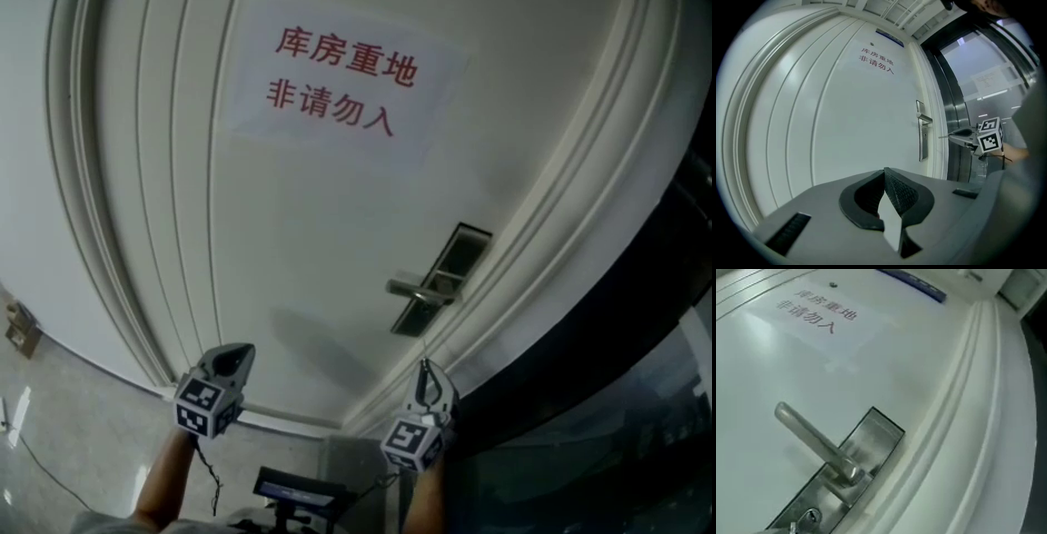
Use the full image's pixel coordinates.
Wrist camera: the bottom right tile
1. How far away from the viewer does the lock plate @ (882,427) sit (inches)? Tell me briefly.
The lock plate @ (882,427) lies at roughly 11.9 inches from the camera.
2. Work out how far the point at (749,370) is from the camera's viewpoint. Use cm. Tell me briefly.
The point at (749,370) has a depth from the camera of 26.6 centimetres.
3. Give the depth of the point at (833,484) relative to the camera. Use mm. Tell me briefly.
Relative to the camera, the point at (833,484) sits at a depth of 219 millimetres.
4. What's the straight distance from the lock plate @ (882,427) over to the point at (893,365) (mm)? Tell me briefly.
The real-world distance between the lock plate @ (882,427) and the point at (893,365) is approximately 152 millimetres.
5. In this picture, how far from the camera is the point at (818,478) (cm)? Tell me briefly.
Relative to the camera, the point at (818,478) sits at a depth of 21.6 centimetres.
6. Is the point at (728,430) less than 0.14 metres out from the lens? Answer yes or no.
No
